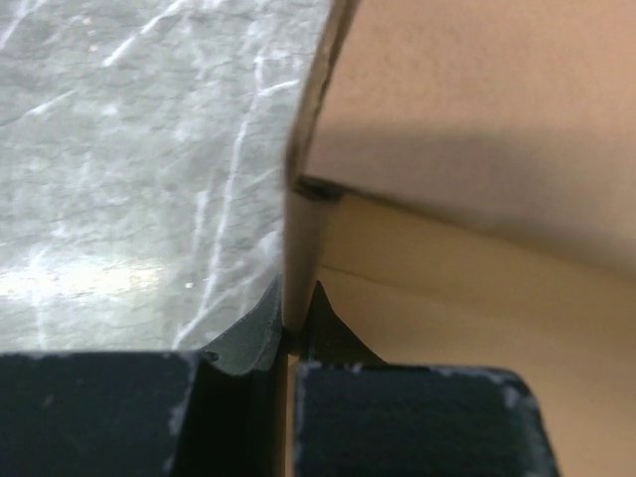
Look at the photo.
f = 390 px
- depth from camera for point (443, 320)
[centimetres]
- It's 21.5 centimetres away.
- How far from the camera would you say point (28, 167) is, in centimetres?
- It's about 18.5 centimetres away.
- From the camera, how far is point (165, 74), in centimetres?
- The depth is 21.7 centimetres.
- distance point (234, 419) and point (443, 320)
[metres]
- 0.183 metres
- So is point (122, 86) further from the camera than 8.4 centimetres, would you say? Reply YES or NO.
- YES
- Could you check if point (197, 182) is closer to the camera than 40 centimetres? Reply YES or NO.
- YES
